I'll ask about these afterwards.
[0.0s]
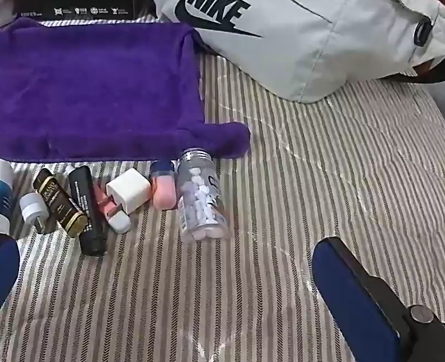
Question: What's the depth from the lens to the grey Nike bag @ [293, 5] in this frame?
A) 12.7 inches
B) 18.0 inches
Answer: A) 12.7 inches

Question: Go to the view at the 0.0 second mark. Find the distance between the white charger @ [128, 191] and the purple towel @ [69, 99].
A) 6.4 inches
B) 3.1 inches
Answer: A) 6.4 inches

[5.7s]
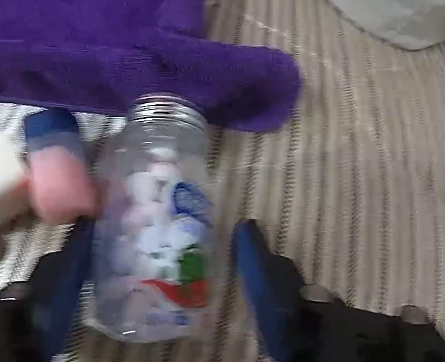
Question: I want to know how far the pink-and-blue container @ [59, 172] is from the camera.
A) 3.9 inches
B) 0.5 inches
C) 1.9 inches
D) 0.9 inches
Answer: A) 3.9 inches

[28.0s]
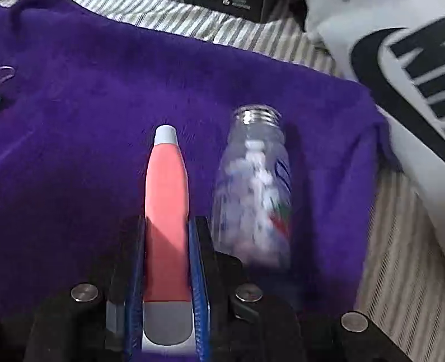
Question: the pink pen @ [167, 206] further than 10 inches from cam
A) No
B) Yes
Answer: A) No

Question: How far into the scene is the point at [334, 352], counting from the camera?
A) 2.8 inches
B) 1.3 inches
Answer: A) 2.8 inches

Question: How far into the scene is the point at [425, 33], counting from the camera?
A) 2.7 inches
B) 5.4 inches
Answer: B) 5.4 inches

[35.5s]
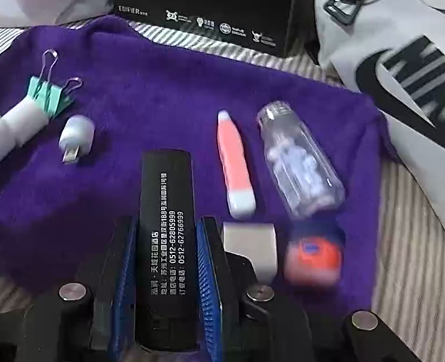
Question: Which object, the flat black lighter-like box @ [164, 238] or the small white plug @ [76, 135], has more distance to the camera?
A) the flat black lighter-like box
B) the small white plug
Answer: B) the small white plug

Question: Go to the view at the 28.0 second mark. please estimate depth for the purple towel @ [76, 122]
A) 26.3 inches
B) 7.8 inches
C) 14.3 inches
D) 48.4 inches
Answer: B) 7.8 inches

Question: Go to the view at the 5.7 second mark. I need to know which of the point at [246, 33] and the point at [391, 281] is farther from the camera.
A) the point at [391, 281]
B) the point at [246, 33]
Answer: B) the point at [246, 33]

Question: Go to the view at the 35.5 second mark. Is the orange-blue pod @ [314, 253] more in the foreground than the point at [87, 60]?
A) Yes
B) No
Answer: A) Yes

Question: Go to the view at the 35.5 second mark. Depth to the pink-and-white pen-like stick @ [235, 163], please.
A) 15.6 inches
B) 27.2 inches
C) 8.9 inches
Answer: C) 8.9 inches

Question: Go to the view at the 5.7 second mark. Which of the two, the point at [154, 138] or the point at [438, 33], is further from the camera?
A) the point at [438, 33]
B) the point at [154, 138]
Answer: A) the point at [438, 33]

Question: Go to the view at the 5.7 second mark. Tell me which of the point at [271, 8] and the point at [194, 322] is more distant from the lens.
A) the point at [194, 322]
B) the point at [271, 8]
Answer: B) the point at [271, 8]

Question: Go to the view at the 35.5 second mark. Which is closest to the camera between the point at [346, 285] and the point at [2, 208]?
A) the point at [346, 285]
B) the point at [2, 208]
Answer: A) the point at [346, 285]

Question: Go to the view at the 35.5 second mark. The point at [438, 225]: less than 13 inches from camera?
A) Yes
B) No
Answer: A) Yes

